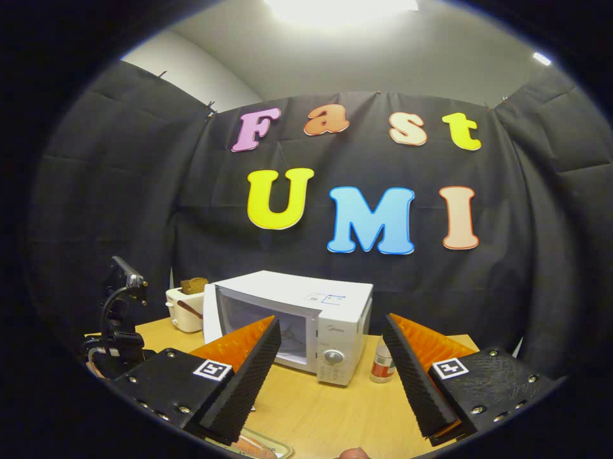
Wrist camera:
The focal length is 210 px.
Weighing pixel (444, 354) against pixel (347, 365) for camera distance, the nearer is pixel (444, 354).
In this image, the depth of pixel (316, 79) is roughly 62.2 inches.
The camera's distance to pixel (366, 210) comes out to 30.5 inches.
